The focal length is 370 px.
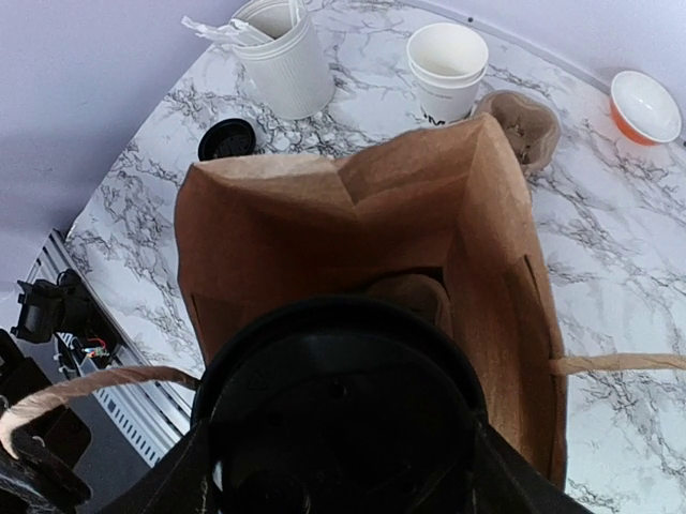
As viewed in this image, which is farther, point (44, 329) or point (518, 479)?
point (44, 329)

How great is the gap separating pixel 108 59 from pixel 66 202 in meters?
0.287

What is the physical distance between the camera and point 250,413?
0.087 meters

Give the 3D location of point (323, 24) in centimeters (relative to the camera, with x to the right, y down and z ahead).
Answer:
(-1.9, -39.8, 55.7)

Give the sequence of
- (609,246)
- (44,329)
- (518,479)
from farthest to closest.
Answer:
(44,329)
(609,246)
(518,479)

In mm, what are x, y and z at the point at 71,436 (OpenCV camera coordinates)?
(-117, 81, 122)

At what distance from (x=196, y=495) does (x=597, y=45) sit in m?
0.634

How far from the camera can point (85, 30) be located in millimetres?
433

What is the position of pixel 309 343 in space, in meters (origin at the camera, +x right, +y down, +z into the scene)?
(-0.006, 0.022, 0.091)

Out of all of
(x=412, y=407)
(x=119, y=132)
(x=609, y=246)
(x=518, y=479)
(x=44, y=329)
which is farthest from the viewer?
(x=119, y=132)

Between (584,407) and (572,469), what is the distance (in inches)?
2.99

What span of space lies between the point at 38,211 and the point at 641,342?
98.0 centimetres

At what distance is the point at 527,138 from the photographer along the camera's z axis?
1.361 feet

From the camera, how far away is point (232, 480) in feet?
0.270

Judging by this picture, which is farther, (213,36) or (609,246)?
(609,246)

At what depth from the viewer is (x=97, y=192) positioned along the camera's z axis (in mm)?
583

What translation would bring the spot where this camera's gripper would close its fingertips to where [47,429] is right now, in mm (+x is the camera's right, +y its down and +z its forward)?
(-121, 22, 17)

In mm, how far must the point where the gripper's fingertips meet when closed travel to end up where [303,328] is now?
34

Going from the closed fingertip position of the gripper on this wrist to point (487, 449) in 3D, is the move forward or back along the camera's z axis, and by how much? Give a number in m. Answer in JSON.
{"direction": "back", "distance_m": 0.018}

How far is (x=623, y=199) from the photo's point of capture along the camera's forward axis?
0.377 m

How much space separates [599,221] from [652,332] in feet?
0.515

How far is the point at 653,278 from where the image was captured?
1.128 feet

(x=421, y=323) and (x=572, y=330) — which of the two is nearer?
(x=421, y=323)

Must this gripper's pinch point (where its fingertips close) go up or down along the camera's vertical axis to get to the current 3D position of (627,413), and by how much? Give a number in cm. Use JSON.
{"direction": "down", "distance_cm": 13.8}

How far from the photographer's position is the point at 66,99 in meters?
0.480

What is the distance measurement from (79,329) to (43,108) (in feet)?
1.224

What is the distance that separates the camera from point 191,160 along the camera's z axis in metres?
0.539
